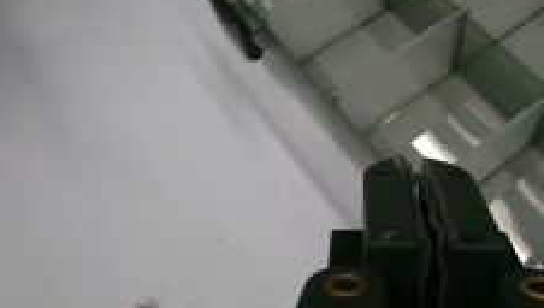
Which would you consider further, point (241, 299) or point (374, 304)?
point (241, 299)

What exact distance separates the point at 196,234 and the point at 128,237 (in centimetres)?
2.9

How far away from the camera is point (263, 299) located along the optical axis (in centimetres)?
20.4

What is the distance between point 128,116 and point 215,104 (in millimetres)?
41

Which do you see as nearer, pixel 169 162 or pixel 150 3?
pixel 169 162

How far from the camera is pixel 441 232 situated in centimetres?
7.5

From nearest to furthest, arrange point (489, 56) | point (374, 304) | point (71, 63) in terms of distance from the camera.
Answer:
point (374, 304), point (489, 56), point (71, 63)

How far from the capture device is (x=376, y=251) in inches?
2.82

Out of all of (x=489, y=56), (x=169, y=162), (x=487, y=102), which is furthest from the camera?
(x=169, y=162)

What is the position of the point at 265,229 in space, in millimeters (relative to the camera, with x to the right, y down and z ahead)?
(-2, 31, 216)

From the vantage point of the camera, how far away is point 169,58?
0.27m

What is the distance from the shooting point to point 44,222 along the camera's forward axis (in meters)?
0.24

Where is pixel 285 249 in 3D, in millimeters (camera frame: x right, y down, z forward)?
(6, 38, 210)

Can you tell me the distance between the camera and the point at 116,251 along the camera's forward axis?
0.743ft

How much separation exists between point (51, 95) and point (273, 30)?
12.0cm

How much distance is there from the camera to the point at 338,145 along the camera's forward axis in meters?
0.23

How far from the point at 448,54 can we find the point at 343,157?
0.06 m

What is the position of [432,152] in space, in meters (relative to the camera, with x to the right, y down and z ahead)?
(0.068, -0.001, 0.214)

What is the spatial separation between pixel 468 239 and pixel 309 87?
0.13m

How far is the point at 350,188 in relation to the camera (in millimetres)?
216

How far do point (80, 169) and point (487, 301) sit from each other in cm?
21.3

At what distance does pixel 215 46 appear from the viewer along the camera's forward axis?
26.4cm

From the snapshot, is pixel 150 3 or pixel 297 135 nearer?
pixel 297 135
